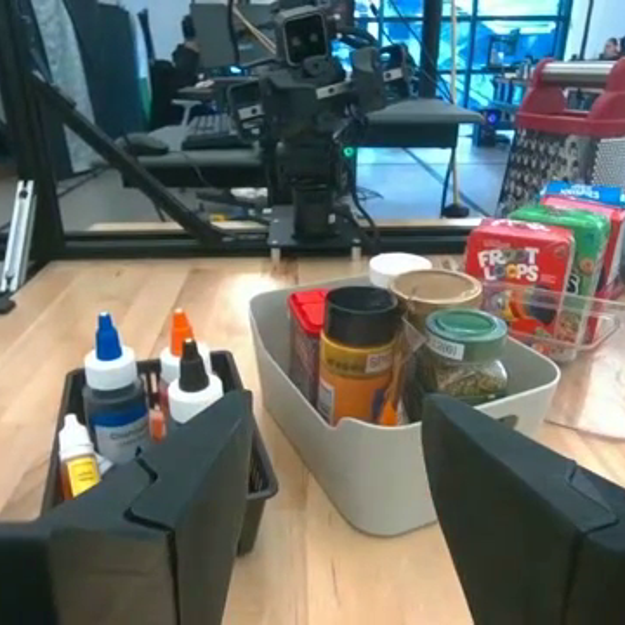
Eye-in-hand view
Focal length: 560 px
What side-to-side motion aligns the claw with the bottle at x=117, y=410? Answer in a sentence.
My estimate is 0.108m to the left.
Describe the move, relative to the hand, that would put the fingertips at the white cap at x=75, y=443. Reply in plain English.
To get to the white cap at x=75, y=443: 0.126m to the left, 0.109m down and 0.155m forward.
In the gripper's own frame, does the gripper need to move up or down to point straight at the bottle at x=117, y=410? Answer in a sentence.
To aim directly at the bottle at x=117, y=410, the end effector must shift, in its own frame, down.
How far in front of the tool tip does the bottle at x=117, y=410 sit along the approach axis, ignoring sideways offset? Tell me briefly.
About 0.173m, forward only.
